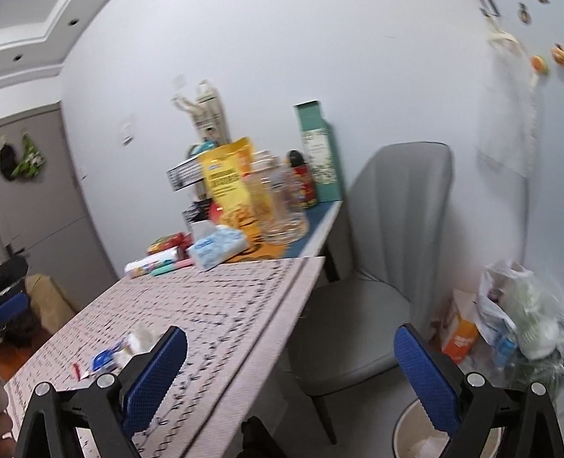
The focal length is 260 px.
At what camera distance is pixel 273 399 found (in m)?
0.969

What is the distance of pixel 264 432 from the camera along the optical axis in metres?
0.686

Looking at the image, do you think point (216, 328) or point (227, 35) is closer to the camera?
point (216, 328)

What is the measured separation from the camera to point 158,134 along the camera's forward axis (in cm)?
115.6

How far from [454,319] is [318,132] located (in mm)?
843

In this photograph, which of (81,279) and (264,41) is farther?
(81,279)

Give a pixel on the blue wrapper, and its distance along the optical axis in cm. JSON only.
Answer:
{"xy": [103, 358], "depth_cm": 31.8}

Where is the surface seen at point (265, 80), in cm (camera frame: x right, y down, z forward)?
(-6.6, -56.8, 88.0)

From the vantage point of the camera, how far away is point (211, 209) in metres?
0.852

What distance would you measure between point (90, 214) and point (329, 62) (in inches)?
77.64

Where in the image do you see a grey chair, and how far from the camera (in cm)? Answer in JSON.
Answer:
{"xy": [378, 258], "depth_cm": 85.0}

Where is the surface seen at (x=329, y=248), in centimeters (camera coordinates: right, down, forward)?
(18.5, 7.7, 100.7)

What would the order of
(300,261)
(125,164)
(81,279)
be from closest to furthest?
1. (300,261)
2. (125,164)
3. (81,279)

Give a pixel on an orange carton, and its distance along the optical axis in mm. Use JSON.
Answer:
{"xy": [460, 334], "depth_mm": 740}

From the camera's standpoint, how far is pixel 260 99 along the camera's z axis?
0.918m

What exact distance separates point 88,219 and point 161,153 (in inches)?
43.02

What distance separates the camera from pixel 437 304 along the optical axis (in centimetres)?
95.2

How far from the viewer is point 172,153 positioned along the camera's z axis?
3.819 feet

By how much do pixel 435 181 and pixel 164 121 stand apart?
1.181 meters

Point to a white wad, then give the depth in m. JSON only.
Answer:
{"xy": [139, 339], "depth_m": 0.325}

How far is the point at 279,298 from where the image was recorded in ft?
1.351
